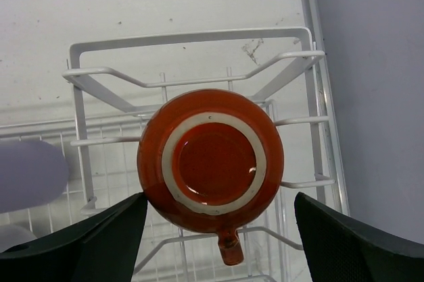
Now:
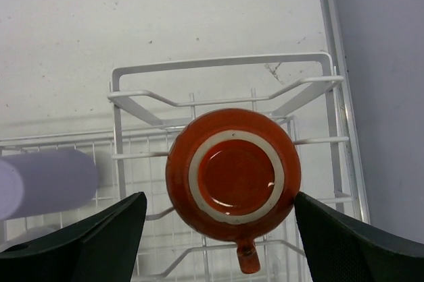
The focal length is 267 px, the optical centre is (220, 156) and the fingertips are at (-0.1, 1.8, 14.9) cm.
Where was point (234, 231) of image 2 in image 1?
[215, 222]
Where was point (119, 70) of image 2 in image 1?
[78, 46]
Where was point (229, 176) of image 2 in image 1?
[205, 164]
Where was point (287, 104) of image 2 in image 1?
[265, 87]
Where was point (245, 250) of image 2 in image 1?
[227, 242]
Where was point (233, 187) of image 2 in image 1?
[211, 175]
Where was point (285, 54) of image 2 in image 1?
[263, 29]
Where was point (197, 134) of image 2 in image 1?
[170, 118]
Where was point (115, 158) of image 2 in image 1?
[77, 145]
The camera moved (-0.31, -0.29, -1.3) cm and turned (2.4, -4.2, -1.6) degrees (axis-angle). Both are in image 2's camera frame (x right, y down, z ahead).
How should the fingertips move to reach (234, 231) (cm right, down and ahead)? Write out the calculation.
Match in image 1: (215, 222)
Lens distortion: small
Corrected for the turn = (215, 222) rotated by (-2.4, 4.2, 1.6) degrees = (233, 234)
Parallax in y = 234 − 231 = 3 px, too small to triangulate
Depth by eye ≈ 14.8 cm
Right of the camera = (x − centre x) × depth ÷ focal length = (234 − 220) × 14.8 ÷ 267 = 0.8 cm
Down from the camera = (y − centre y) × depth ÷ focal length = (231 − 156) × 14.8 ÷ 267 = 4.2 cm
From the fingertips = (right, down, depth) − fingertips = (0.8, 4.2, 14.8) − (-0.1, 1.8, 14.9) = (0.9, 2.4, -0.1) cm
Between the fingers? maybe
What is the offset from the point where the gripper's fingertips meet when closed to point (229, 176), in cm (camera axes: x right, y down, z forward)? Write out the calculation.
Match in image 1: (205, 164)
Lens distortion: small
Corrected for the turn = (205, 164) rotated by (-2.4, 4.2, 1.6) degrees = (224, 175)
Parallax in x = 224 − 229 = -5 px, too small to triangulate
Depth by eye ≈ 14.4 cm
Right of the camera = (x − centre x) × depth ÷ focal length = (229 − 220) × 14.4 ÷ 267 = 0.5 cm
Down from the camera = (y − centre y) × depth ÷ focal length = (176 − 156) × 14.4 ÷ 267 = 1.1 cm
From the fingertips = (right, down, depth) − fingertips = (0.5, 1.1, 14.4) − (-0.1, 1.8, 14.9) = (0.6, -0.7, -0.5) cm
Between the fingers? yes
